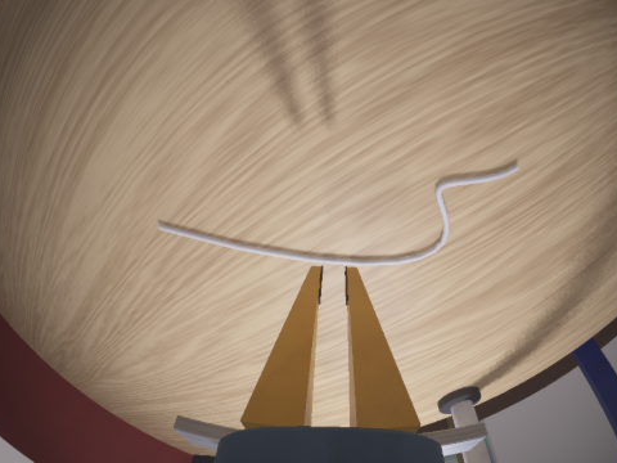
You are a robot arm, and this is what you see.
| the surface at 338,45 z-depth | 16.2 centimeters |
| the surface at 338,45–the surface at 607,103 distance | 29.3 centimeters |
| sensor-to-surface at 260,223 distance | 23.9 centimeters |
| the surface at 607,103 vs the surface at 115,299 farther | The surface at 115,299 |
| the surface at 118,103 distance from viewpoint | 18.8 centimeters |
| point-to-point distance the surface at 260,223–the surface at 118,103 | 17.7 centimeters |
| depth reading for the surface at 352,81 | 17.5 centimeters |
